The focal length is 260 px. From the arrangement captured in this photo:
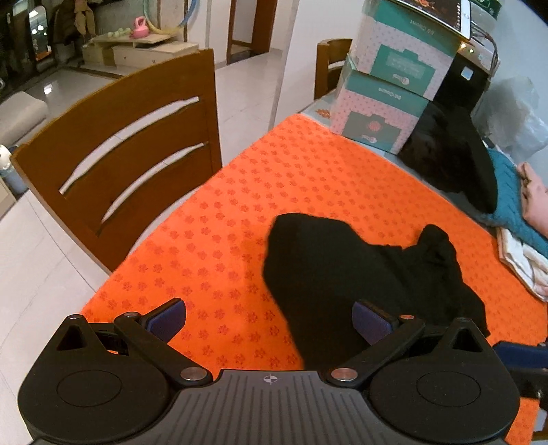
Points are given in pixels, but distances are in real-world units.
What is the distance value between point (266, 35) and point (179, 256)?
3.75 m

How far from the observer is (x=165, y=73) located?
37.7 centimetres

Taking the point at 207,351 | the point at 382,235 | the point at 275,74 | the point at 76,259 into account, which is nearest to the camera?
the point at 207,351

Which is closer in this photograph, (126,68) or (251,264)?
(251,264)

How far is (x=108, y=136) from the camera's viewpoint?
0.35 meters

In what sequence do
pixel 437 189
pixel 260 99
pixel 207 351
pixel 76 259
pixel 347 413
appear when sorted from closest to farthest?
pixel 347 413
pixel 207 351
pixel 437 189
pixel 76 259
pixel 260 99

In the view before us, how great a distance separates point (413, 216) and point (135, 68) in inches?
125.24

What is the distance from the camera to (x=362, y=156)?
453 mm

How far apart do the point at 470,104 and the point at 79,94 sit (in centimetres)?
333.7

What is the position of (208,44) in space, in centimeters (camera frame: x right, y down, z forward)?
(-64.2, -198.4, 202.4)

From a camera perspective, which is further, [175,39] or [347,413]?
[175,39]

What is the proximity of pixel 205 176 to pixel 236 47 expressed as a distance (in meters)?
3.36

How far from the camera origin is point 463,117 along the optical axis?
0.38 meters

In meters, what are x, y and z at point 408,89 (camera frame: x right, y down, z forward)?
(0.247, -0.269, 0.359)

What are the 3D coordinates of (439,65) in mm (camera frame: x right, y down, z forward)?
(294, -302, 297)

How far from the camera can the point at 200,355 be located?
0.23m

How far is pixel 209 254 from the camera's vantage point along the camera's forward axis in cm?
29.7

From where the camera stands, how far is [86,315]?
227mm

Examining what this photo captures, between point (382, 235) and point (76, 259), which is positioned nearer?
point (382, 235)

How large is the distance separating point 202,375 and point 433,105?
2.185ft

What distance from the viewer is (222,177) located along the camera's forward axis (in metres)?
0.37

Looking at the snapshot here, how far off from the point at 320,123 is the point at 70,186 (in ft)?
1.60

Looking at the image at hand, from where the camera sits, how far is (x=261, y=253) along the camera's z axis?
1.014 ft
